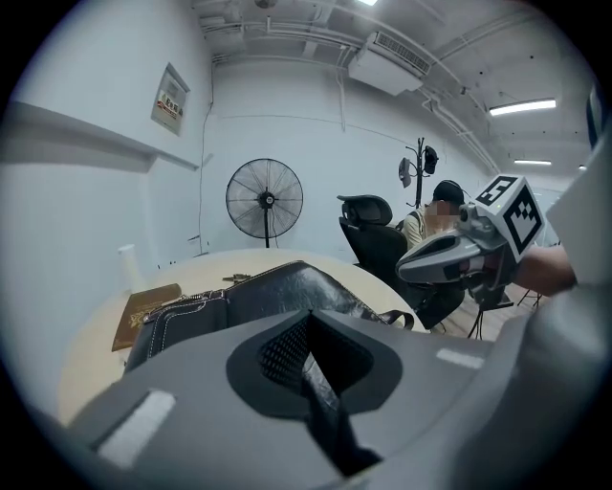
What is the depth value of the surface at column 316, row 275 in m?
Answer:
0.20 m
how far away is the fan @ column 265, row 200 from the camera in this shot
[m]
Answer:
1.31 m
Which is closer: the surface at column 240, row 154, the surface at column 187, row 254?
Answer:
The surface at column 187, row 254
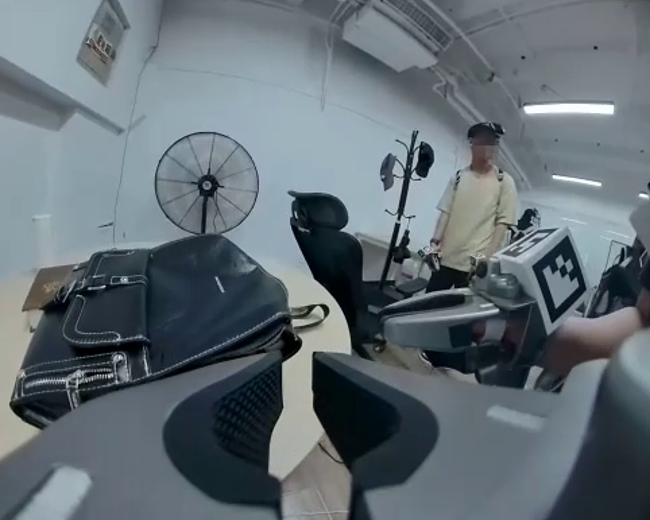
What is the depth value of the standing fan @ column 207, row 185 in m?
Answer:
1.26 m
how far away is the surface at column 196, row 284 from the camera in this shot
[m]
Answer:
0.24 m
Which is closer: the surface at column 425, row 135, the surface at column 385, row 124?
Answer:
The surface at column 385, row 124
